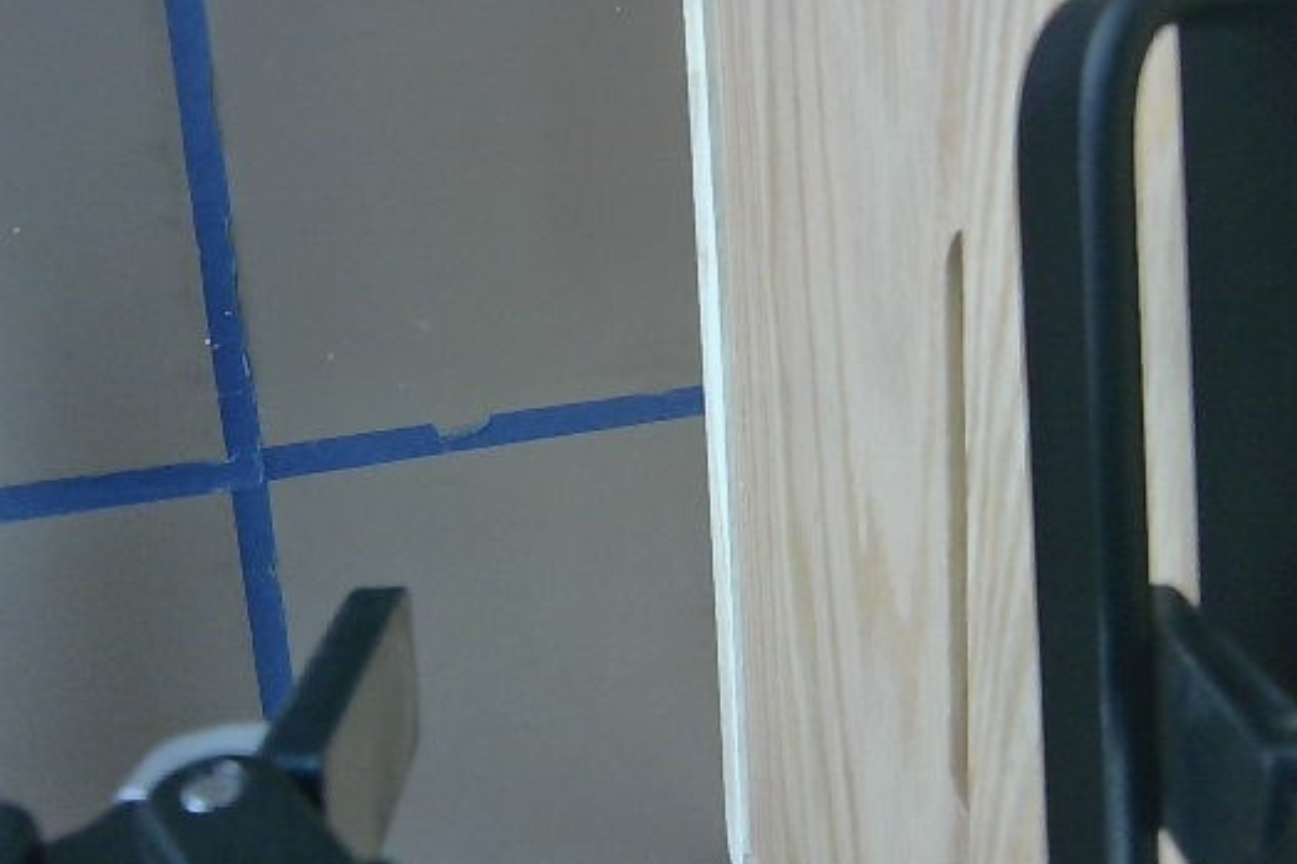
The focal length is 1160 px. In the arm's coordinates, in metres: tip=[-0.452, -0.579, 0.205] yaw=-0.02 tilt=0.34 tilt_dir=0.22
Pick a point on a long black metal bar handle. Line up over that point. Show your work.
Long black metal bar handle: pixel (1080, 90)
Where the gripper would land: (509, 394)
Offset right in the picture: about 0.031 m
Offset up in the picture: about 0.070 m
Picture right, in the arm's axes = (cos(yaw), sin(yaw)) = (cos(-0.02), sin(-0.02)) = (1.000, -0.020)
Picture up, in the arm's axes = (-sin(yaw), cos(yaw)) = (0.020, 1.000)
Move = offset right * picture right + offset up * picture up = 0.031 * (1.000, -0.020) + 0.070 * (0.020, 1.000) = (0.032, 0.069) m
Target = tip + move = (-0.452, -0.579) + (0.032, 0.069) = (-0.420, -0.510) m
Length of the move = sqrt(0.032^2 + 0.069^2) = 0.076 m
Lined up to begin with (within 0.02 m)? 0.076 >= 0.02, so no
